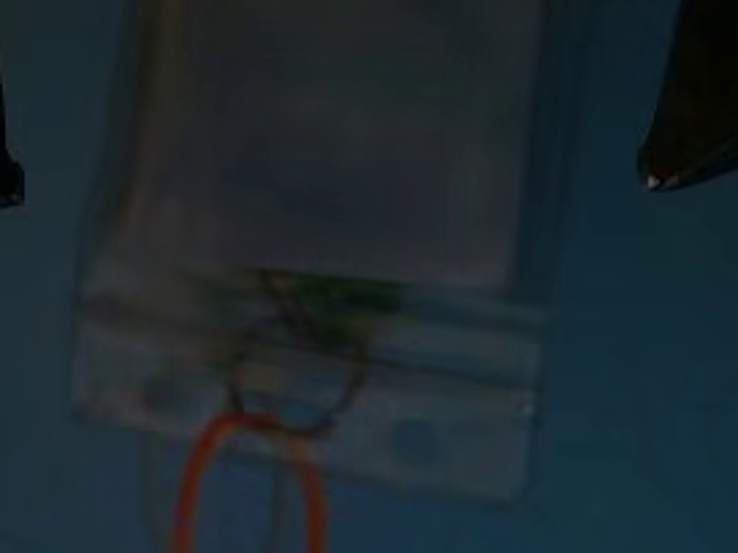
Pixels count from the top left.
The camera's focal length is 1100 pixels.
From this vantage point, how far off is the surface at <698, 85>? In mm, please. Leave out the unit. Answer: 101
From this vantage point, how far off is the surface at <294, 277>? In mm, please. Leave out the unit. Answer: 140
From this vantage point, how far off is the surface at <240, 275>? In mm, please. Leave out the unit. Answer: 140
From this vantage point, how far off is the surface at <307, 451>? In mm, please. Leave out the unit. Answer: 143
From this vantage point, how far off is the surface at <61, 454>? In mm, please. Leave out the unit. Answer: 142
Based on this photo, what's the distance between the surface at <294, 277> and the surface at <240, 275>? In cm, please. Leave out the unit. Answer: 0.7
